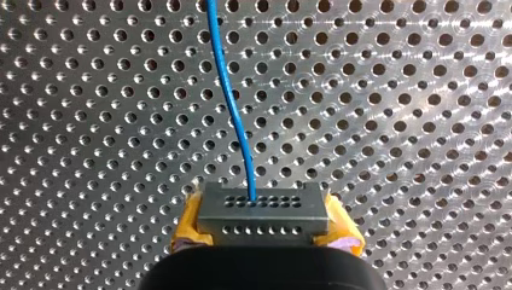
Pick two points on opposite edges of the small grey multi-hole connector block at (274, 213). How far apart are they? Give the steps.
True size ≈ 4.0 cm
Edge pixels: (199, 213), (326, 213)
Apparent size = 326 - 199 = 127 px
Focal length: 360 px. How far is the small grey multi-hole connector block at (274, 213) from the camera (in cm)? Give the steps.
Depth = focal length × true size / apparent size = 360 × 4.0 / 127 = 11.3 cm
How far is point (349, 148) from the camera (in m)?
0.27
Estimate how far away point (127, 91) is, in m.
0.28
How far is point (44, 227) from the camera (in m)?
0.33
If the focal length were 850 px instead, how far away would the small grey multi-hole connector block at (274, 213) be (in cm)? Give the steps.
Depth = focal length × true size / apparent size = 850 × 4.0 / 127 = 26.8 cm
